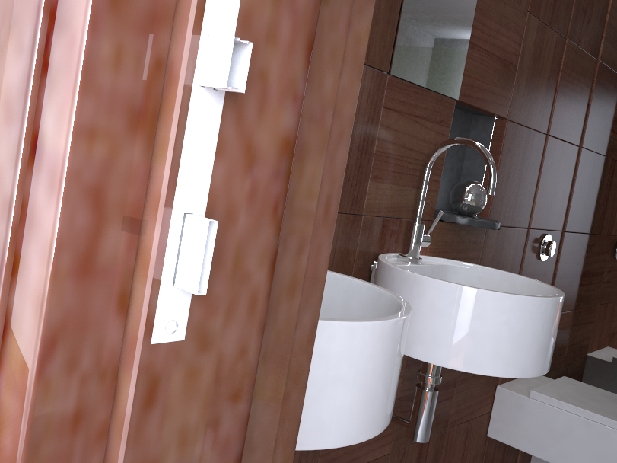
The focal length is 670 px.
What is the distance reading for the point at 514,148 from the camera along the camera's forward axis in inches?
79.9

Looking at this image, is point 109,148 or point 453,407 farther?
point 453,407

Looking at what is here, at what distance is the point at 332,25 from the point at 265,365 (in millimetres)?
168

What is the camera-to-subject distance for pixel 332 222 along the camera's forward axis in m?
0.36

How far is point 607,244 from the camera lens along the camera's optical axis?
2645 mm

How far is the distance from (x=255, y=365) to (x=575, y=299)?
8.76ft

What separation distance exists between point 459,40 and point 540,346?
0.78 meters

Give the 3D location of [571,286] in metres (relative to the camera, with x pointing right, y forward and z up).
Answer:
(1.04, 2.64, -0.22)

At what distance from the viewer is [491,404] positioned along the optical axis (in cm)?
229

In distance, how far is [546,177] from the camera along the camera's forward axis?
225cm

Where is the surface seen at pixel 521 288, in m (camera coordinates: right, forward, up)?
(0.51, 1.61, -0.14)

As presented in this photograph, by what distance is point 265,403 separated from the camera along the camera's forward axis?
13.4 inches

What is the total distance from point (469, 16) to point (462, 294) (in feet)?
2.51

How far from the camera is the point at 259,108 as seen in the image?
0.84 ft

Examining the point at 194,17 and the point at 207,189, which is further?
the point at 207,189

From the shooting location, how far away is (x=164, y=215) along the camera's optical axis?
0.77 feet

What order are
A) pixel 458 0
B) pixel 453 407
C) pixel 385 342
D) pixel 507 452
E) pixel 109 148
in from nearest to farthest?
pixel 109 148, pixel 385 342, pixel 458 0, pixel 453 407, pixel 507 452

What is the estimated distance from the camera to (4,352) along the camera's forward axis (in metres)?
0.23

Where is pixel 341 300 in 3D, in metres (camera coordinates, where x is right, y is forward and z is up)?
(0.06, 1.18, -0.12)

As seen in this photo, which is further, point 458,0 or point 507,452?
point 507,452

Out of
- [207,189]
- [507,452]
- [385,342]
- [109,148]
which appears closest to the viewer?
[109,148]

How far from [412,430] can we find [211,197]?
4.66 feet

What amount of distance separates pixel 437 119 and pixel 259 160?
1468 mm
